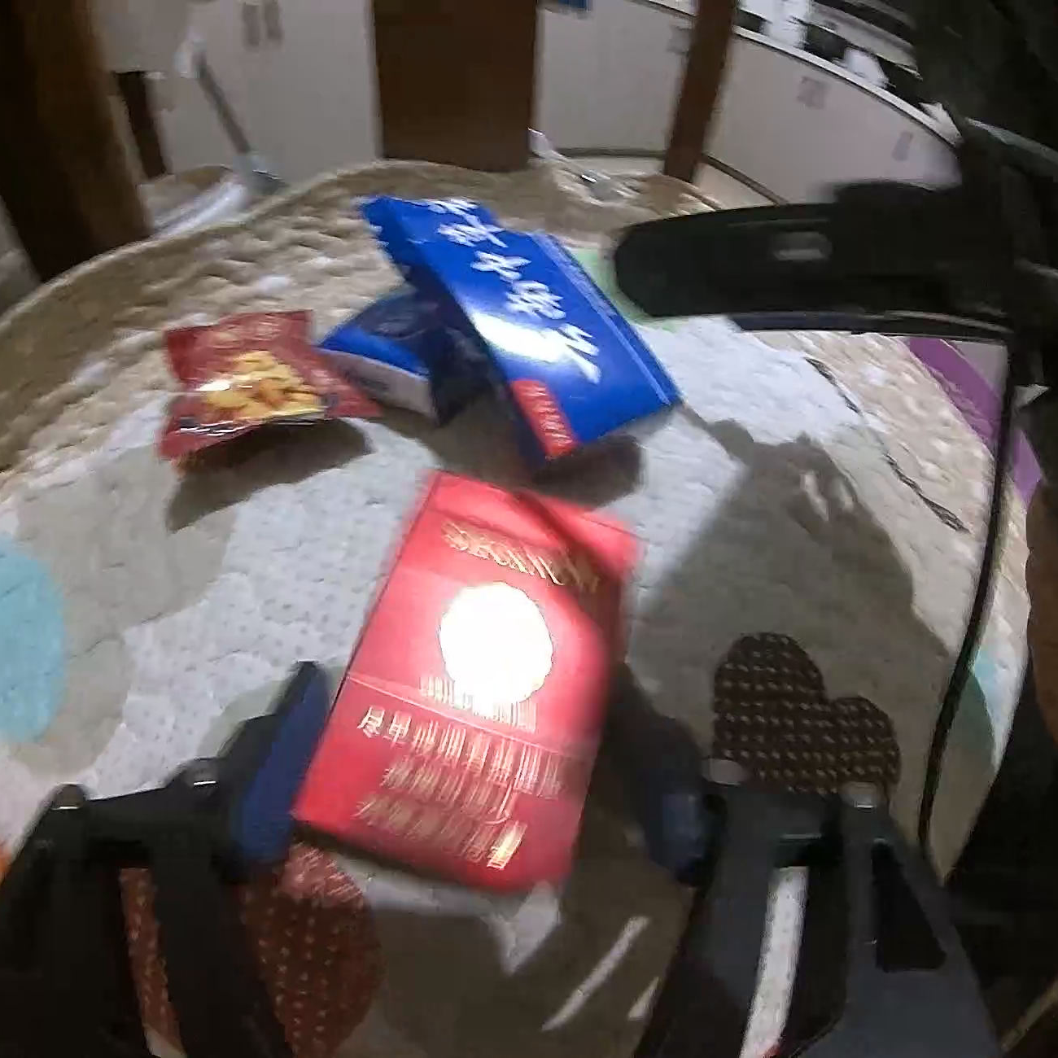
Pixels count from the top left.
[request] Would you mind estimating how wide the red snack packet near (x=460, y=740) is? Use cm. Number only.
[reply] 5.5
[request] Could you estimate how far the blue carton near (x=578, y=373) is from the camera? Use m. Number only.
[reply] 0.128
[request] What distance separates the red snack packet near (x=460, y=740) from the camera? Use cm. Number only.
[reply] 9.5
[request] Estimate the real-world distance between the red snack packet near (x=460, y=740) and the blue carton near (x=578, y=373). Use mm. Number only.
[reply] 97
